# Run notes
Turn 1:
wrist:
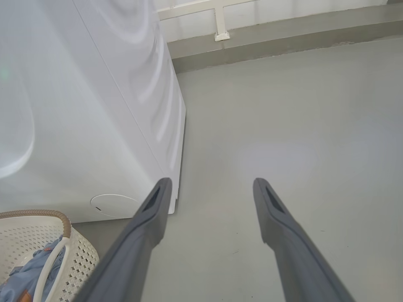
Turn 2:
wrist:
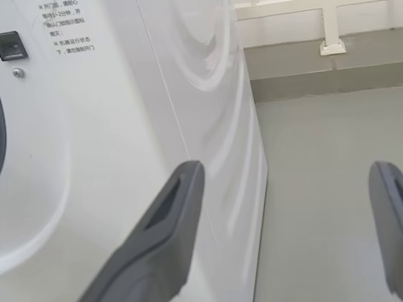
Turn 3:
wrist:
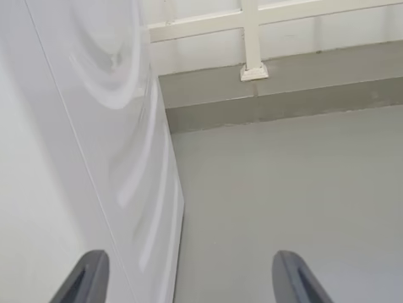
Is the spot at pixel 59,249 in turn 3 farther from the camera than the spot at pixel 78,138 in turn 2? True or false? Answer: false
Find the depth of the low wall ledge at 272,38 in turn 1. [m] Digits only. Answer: 0.787
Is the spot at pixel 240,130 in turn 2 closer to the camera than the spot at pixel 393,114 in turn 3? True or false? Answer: true
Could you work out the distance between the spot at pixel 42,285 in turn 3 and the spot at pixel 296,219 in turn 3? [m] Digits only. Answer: 0.449
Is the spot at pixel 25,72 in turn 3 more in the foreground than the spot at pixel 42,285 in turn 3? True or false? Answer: true
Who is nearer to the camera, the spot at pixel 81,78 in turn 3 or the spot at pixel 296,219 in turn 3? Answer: spot at pixel 81,78 in turn 3
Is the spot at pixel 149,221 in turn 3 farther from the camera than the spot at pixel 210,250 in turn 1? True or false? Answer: true
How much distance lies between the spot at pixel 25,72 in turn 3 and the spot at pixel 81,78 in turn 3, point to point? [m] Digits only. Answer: 0.080
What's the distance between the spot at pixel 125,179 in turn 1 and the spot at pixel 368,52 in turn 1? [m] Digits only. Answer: 0.888
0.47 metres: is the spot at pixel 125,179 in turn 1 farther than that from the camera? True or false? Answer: false
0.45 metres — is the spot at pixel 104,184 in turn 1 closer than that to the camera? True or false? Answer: true
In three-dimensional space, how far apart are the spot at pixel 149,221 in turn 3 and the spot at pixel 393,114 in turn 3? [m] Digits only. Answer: 0.632
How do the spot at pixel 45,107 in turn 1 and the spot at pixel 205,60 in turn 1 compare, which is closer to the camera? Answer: spot at pixel 45,107 in turn 1
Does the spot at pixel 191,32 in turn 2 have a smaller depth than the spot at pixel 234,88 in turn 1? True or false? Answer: true
